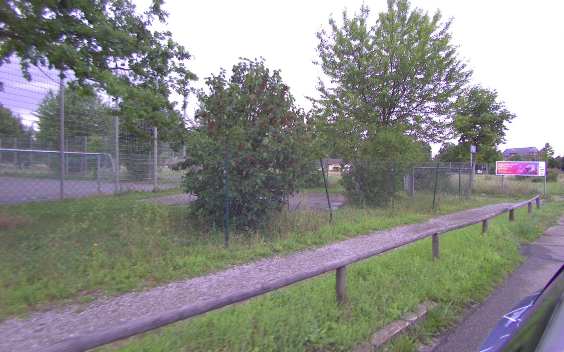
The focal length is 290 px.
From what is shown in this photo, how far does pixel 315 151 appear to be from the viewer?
67.2 feet

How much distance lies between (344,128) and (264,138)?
23.7 feet

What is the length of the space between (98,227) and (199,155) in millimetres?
3135

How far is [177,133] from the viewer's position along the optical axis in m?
6.63

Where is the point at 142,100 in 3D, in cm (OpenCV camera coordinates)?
(-375, -192, 802)

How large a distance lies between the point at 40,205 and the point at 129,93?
22.5ft

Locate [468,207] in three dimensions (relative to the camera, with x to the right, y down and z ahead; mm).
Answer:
(7622, 1350, 11701)

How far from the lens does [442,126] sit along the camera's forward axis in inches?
565

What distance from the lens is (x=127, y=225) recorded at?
22.9ft

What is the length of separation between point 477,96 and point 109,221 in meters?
21.5

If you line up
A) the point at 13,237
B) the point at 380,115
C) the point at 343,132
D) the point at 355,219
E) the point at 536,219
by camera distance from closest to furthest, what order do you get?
the point at 13,237 < the point at 355,219 < the point at 536,219 < the point at 343,132 < the point at 380,115

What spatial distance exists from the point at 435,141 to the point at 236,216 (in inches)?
484

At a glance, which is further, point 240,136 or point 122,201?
point 122,201

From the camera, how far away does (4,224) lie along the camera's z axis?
6200 mm

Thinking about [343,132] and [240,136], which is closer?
[240,136]

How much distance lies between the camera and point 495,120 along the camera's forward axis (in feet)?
61.6

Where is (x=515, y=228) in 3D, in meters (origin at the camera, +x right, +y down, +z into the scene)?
(5.76, 1.30, 7.07)

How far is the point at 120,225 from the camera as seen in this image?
6.68 m

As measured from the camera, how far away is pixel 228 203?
6.18 meters

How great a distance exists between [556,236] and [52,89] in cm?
1659

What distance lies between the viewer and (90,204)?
35.8 ft

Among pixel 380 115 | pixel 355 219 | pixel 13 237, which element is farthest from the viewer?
pixel 380 115
